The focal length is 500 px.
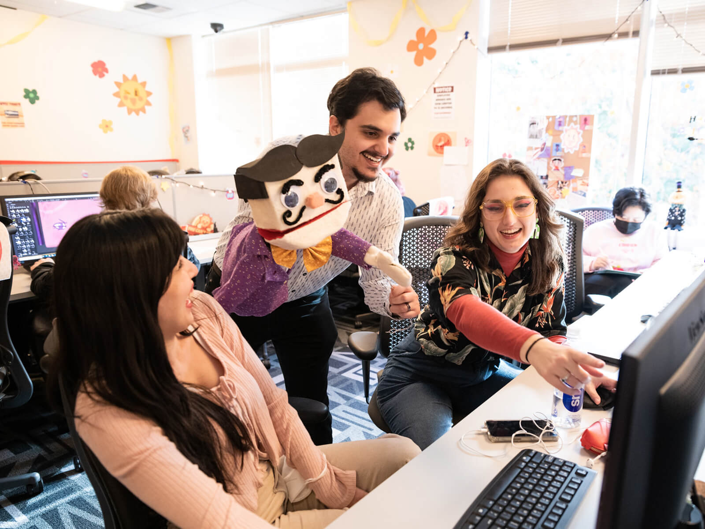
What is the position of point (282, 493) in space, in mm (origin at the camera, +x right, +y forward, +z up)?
(-144, 1028, -472)

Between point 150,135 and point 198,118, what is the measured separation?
59cm

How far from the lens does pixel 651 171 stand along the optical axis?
3.54 m

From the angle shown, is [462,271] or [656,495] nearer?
[656,495]

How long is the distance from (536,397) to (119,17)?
5356mm

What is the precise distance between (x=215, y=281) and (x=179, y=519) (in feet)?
2.94

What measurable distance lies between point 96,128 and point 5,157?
3.08ft

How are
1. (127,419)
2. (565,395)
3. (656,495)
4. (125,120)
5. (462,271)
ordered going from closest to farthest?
(656,495) < (127,419) < (565,395) < (462,271) < (125,120)

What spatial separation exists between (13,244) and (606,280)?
10.2ft

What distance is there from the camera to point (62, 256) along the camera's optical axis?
0.79 m

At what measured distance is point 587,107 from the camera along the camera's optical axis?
11.8ft

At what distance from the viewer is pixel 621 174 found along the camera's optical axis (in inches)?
142

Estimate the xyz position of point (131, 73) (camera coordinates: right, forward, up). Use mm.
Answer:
(-2458, 5547, 2115)

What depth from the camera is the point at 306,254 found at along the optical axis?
1.14 metres

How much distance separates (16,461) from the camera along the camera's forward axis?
2109 mm

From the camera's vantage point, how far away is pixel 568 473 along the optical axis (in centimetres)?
89

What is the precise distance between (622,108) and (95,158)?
16.5 feet

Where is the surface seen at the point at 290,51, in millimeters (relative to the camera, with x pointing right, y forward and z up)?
(-647, 5184, 2210)

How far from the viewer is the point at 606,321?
1.66 metres

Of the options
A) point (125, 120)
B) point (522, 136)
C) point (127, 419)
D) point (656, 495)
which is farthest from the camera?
point (125, 120)

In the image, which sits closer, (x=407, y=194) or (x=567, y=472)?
(x=567, y=472)

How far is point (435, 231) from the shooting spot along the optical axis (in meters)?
1.78
